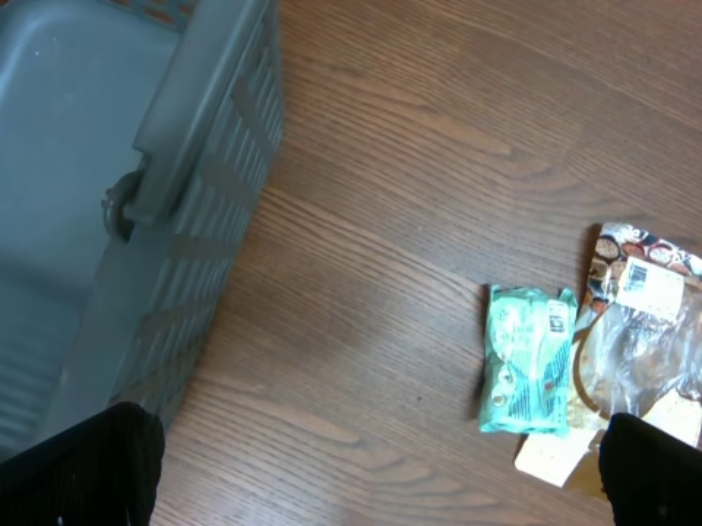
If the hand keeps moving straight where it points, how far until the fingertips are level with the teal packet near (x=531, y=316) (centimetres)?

26 cm

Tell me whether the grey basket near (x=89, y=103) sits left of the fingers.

yes

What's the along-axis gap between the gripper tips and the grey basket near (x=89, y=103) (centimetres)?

33 cm

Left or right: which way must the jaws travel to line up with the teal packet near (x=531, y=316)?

right

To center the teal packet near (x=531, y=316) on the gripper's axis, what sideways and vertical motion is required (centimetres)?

13 cm right; 14 cm down

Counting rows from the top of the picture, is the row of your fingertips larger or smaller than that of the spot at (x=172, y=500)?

smaller

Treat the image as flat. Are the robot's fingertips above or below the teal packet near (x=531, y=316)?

below

